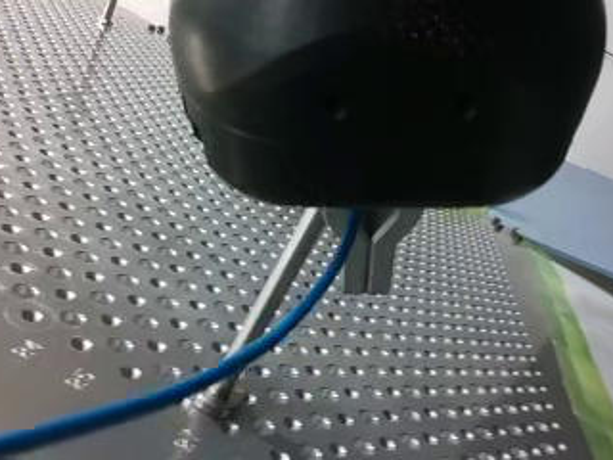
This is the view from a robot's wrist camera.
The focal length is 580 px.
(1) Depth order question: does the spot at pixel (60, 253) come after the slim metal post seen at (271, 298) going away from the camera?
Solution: Yes.
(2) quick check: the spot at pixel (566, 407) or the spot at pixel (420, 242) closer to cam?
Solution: spot at pixel (566, 407)
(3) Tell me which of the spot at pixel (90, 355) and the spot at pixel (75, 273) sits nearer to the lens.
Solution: spot at pixel (90, 355)
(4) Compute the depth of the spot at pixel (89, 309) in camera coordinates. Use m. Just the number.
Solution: 0.23
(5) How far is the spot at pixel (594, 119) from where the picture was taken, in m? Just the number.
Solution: 1.31
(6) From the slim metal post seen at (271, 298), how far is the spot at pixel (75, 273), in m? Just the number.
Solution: 0.10
